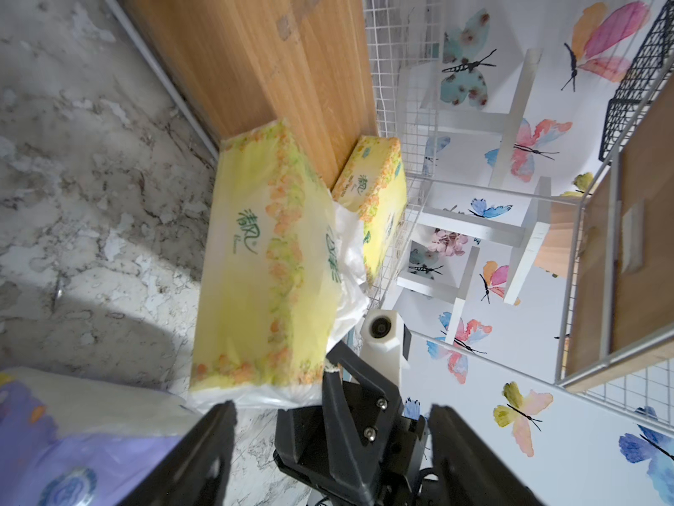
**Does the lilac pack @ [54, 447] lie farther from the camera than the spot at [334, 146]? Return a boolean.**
false

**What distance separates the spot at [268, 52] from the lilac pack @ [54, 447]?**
about 19.4 centimetres

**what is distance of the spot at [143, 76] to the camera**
about 12.8 centimetres

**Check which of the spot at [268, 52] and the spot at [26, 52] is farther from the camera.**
the spot at [268, 52]

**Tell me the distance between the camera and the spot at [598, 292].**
about 21.8 centimetres

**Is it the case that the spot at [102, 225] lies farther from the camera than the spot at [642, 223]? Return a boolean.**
false

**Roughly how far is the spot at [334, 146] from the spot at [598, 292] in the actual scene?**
about 23.9 centimetres

